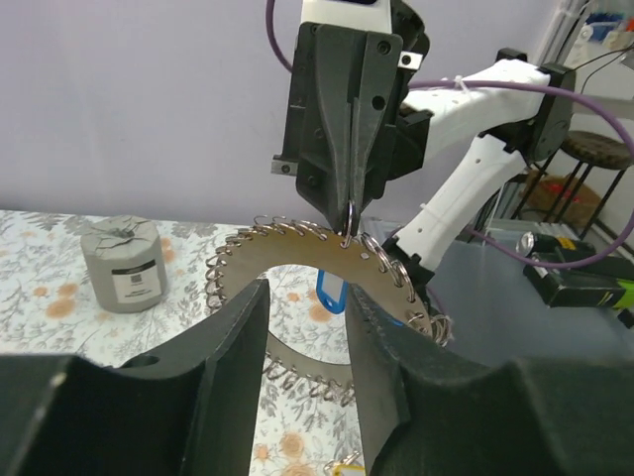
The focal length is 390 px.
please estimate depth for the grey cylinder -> 21.7 in
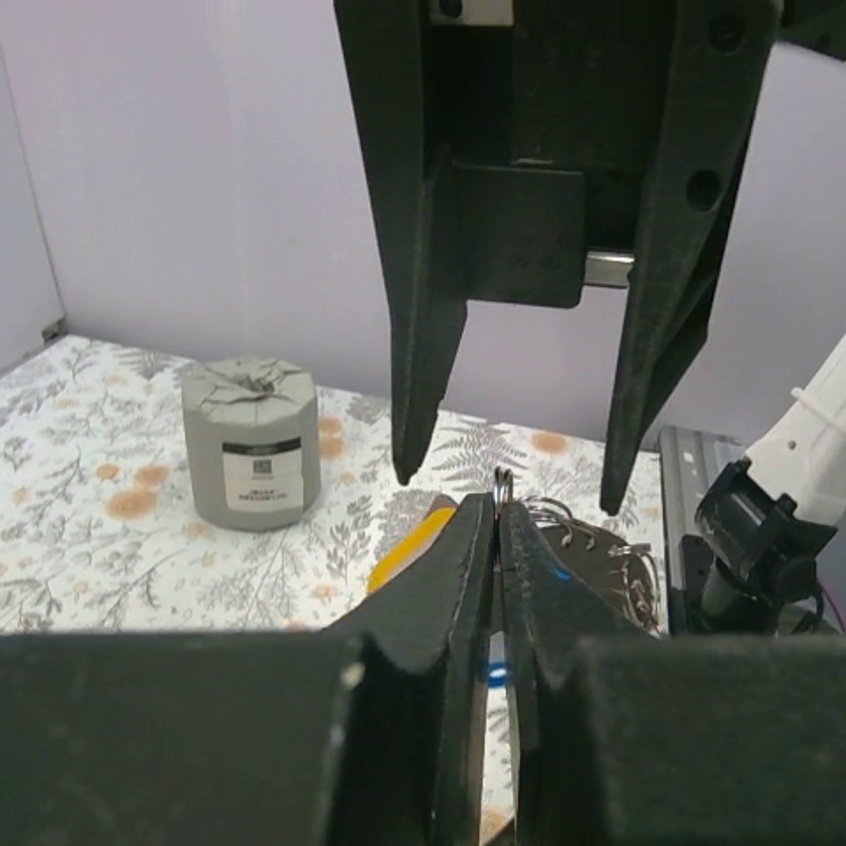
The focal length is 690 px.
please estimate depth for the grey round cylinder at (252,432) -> 21.1 in
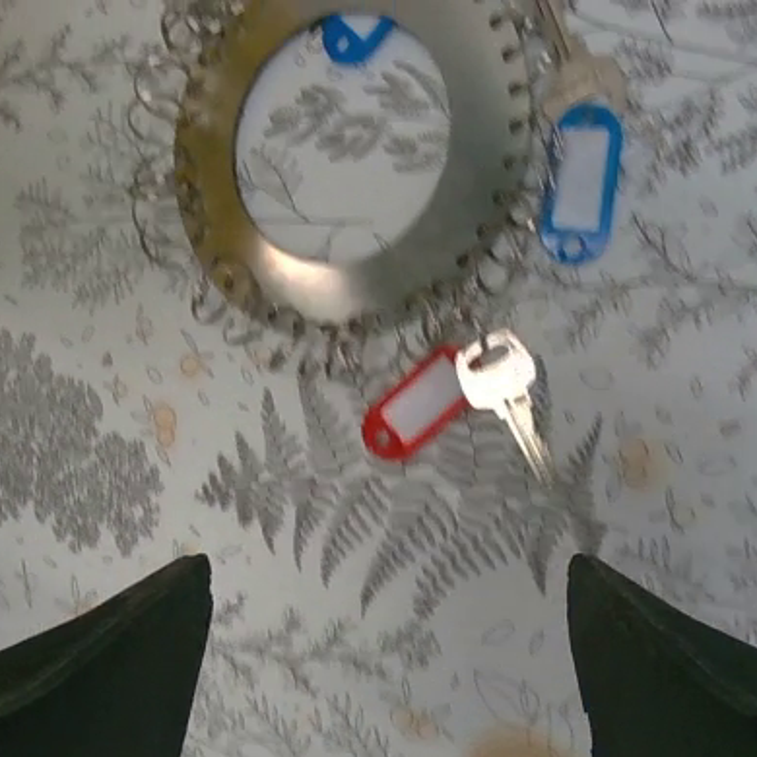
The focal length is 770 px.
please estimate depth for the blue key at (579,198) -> 9.5 in
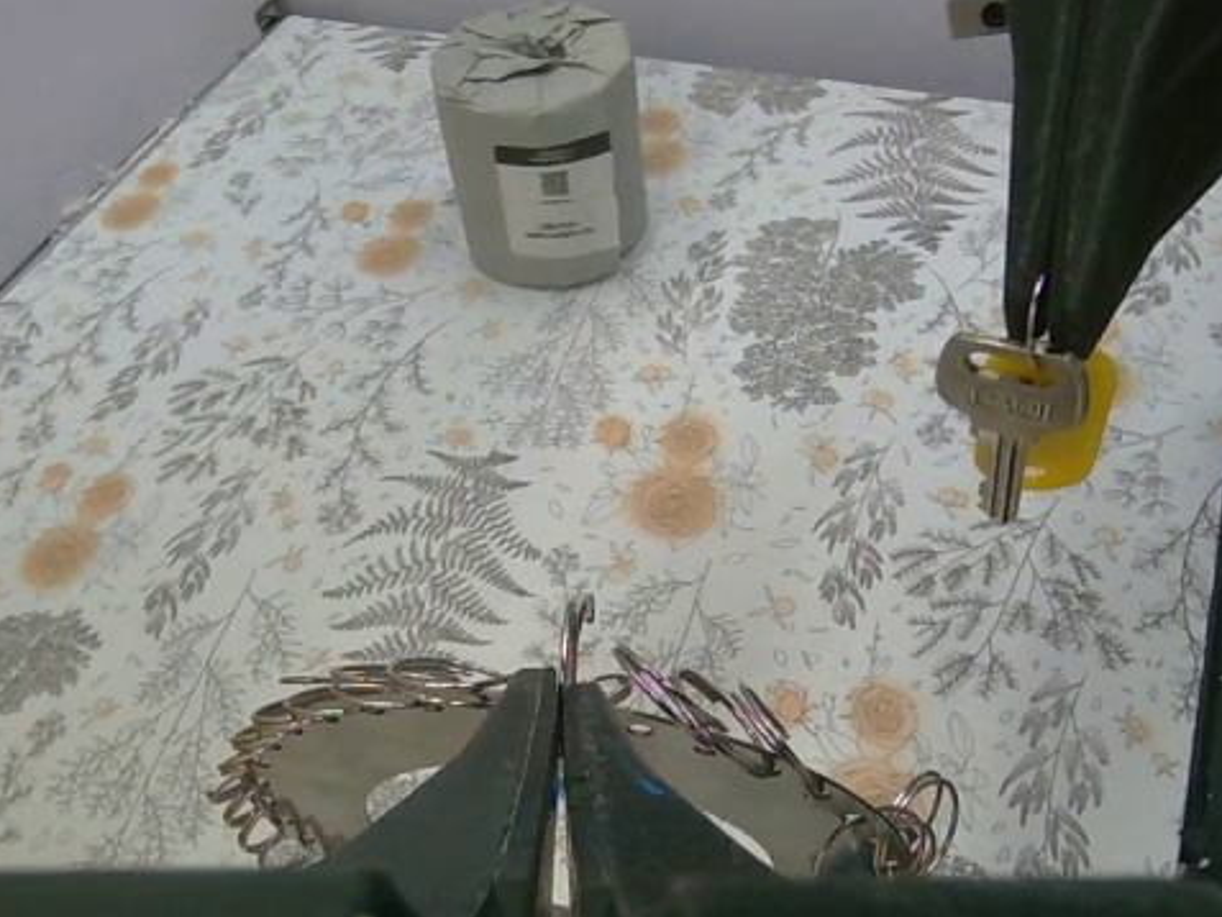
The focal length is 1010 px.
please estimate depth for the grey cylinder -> 19.8 in
